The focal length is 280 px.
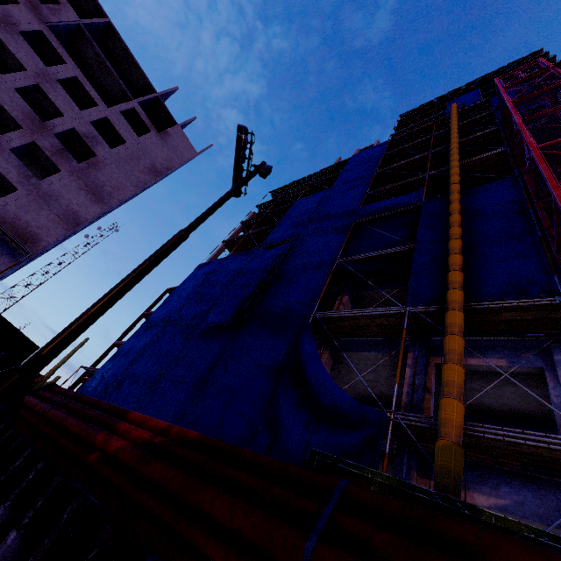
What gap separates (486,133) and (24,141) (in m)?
36.3

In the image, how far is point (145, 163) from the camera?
32781 millimetres

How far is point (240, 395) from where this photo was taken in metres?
10.8

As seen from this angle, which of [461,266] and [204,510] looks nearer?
[204,510]

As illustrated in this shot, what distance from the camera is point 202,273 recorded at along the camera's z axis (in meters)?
24.8

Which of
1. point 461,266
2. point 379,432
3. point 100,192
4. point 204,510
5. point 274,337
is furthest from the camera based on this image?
point 100,192

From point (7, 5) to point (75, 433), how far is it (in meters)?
40.0

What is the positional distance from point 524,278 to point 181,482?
1068 cm

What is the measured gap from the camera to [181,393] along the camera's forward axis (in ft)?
41.9

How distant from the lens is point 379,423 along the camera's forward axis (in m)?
7.36

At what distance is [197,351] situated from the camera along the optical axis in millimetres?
14914

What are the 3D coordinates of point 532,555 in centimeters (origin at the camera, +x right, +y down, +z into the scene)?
(94, 102, 104)

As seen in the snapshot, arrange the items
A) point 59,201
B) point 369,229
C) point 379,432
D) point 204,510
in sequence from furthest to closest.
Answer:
point 59,201 > point 369,229 > point 379,432 > point 204,510

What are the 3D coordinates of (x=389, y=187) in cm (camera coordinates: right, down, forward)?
(747, -639, 1920)

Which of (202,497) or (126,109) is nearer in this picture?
(202,497)

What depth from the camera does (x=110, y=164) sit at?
29594mm

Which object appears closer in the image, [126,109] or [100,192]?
[100,192]

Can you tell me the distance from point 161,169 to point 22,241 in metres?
16.6

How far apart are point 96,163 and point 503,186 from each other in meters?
33.8

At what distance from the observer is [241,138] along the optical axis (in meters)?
11.1

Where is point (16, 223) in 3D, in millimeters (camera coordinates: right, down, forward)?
(-21773, -4658, 23109)

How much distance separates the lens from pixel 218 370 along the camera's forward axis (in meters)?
12.7

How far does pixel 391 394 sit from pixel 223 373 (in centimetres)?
795
